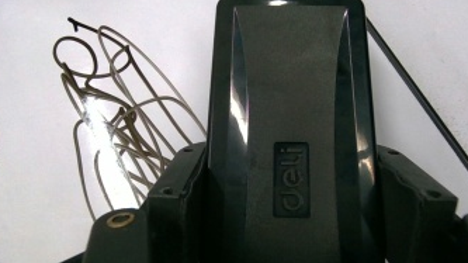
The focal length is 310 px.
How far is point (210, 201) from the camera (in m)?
0.076
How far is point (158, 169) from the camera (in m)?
0.117
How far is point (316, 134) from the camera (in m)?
0.078
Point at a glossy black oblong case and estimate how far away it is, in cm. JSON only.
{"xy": [291, 258], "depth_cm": 7.1}
